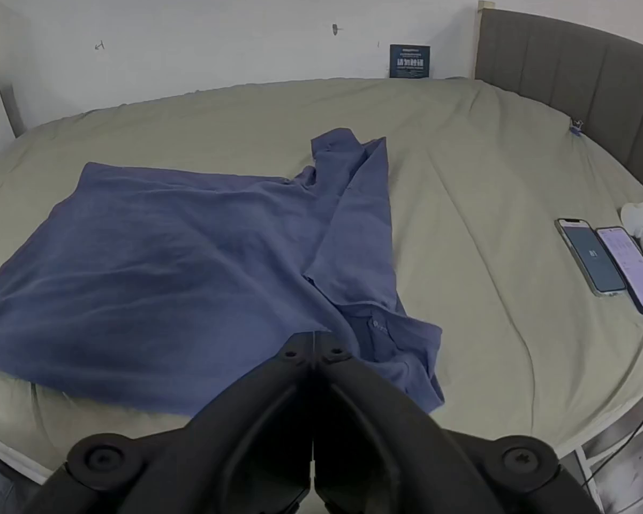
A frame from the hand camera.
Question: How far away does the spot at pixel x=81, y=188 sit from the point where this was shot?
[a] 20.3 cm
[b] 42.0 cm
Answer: [b] 42.0 cm

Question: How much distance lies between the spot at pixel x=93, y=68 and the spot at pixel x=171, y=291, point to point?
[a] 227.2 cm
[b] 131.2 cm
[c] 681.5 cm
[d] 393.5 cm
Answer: [b] 131.2 cm

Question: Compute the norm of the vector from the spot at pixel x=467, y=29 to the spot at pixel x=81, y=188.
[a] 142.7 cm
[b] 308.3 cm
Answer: [a] 142.7 cm

